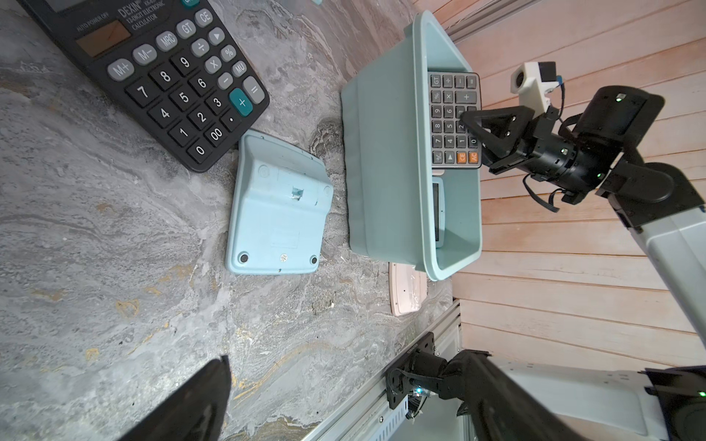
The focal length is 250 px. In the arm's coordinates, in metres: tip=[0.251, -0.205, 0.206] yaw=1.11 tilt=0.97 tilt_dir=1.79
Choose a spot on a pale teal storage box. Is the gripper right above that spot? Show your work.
Pale teal storage box: at (386, 95)
Going straight down, the gripper lands at: (188, 298)
Gap right in the picture: about 0.176 m
Gap up in the picture: about 0.216 m
Picture right, in the arm's axes = (cos(yaw), sin(yaw)) = (cos(1.11), sin(1.11)) = (0.445, 0.896)
Picture up, in the arm's axes = (-sin(yaw), cos(yaw)) = (-0.896, 0.445)
Move = gap right * picture right + gap up * picture up = 0.176 * (0.445, 0.896) + 0.216 * (-0.896, 0.445) = (-0.115, 0.254) m
New position = tip + move = (0.251, -0.205) + (-0.115, 0.254) = (0.136, 0.049) m
Length of the move = sqrt((-0.115)^2 + 0.254^2) = 0.279 m
Lined up (within 0.02 m)? 0.279 >= 0.02, so no
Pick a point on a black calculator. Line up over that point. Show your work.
Black calculator: at (158, 51)
Going straight down, the gripper lands at: (188, 298)
Gap right in the picture: about -0.035 m
Gap up in the picture: about 0.186 m
Picture right, in the arm's axes = (cos(yaw), sin(yaw)) = (cos(1.11), sin(1.11)) = (0.445, 0.896)
Picture up, in the arm's axes = (-sin(yaw), cos(yaw)) = (-0.896, 0.445)
Move = gap right * picture right + gap up * picture up = -0.035 * (0.445, 0.896) + 0.186 * (-0.896, 0.445) = (-0.182, 0.051) m
New position = tip + move = (0.251, -0.205) + (-0.182, 0.051) = (0.069, -0.154) m
Length of the move = sqrt((-0.182)^2 + 0.051^2) = 0.189 m
Lined up before the move (within 0.02 m)? 0.189 >= 0.02, so no
